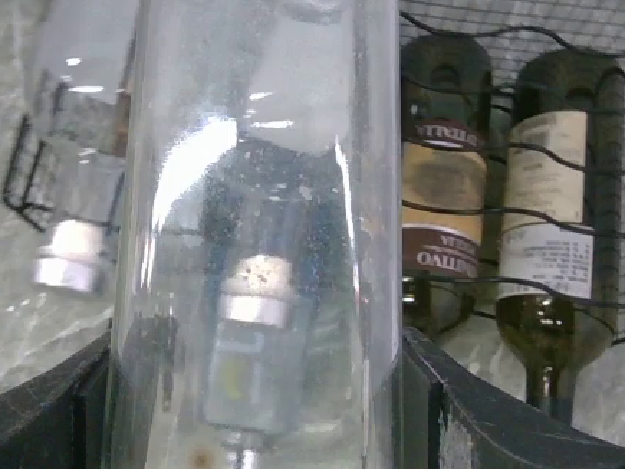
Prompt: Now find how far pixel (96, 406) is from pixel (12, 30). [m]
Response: 0.499

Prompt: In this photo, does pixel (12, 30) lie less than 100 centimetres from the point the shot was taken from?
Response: yes

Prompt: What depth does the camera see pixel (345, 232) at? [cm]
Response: 11.2

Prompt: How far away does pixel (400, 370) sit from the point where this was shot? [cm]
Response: 11.7

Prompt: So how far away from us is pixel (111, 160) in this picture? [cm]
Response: 30.4

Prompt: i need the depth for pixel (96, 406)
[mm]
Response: 101

